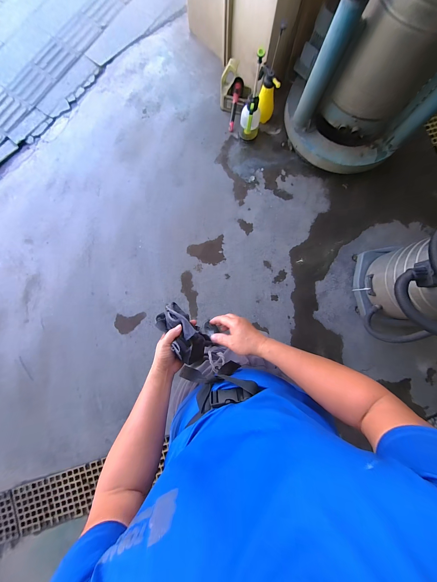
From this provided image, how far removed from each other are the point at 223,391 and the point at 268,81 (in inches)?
71.04

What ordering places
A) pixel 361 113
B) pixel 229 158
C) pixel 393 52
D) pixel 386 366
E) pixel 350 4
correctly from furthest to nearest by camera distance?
pixel 229 158
pixel 386 366
pixel 361 113
pixel 393 52
pixel 350 4

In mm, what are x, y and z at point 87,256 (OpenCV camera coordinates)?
(-921, -239, 1491)

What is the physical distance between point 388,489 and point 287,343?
4.338ft

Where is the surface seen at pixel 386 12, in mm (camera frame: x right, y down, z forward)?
(707, -1176, 897)

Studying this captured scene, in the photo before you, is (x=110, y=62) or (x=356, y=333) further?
(x=110, y=62)

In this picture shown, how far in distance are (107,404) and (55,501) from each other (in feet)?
2.210

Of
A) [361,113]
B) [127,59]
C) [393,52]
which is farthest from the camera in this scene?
[127,59]

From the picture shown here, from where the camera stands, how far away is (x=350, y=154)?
4.642 ft

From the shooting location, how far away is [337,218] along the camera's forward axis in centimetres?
157.3

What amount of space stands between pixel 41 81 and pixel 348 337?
3.188 meters

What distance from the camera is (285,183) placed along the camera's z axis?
153.7 cm

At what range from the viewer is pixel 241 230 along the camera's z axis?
4.926 feet

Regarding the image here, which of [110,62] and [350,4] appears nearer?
[350,4]

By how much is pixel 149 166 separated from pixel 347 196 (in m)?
1.444

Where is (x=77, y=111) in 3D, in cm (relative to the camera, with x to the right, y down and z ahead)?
(-116.5, -148.5, 175.5)

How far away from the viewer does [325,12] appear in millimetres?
1152

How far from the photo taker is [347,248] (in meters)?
1.525

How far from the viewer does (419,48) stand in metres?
0.953

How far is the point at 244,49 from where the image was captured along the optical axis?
1.389 meters

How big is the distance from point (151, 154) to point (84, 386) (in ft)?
5.500

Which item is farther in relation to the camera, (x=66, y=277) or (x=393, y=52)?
(x=66, y=277)

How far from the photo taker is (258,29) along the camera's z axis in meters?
1.256
